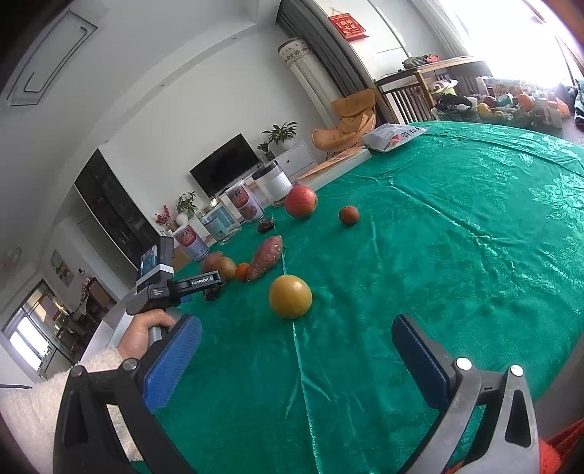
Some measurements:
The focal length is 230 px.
Prompt: Compute the depth of the television seen at (224,169) in camera coordinates.
[A] 0.81 meters
[B] 2.81 meters
[C] 1.51 meters
Response: B

Prompt: How far does the point at (293,96) sit from the television seen at (224,169)?
[A] 0.53 meters
[B] 0.86 meters
[C] 1.40 meters
[D] 2.28 meters
Response: C

Prompt: Please tell me the depth of the point at (206,194) as seen from the camera.
[A] 4.34 meters
[B] 2.91 meters
Response: B

Prompt: Estimate depth: the point at (293,96).
[A] 0.56 meters
[B] 2.54 meters
[C] 1.19 meters
[D] 5.44 meters
Response: B

Prompt: Taking depth into account, what's the distance between the point at (152,274) and the point at (300,442)?
[A] 0.29 meters
[B] 1.04 meters
[C] 0.55 meters
[D] 0.16 meters
Response: A

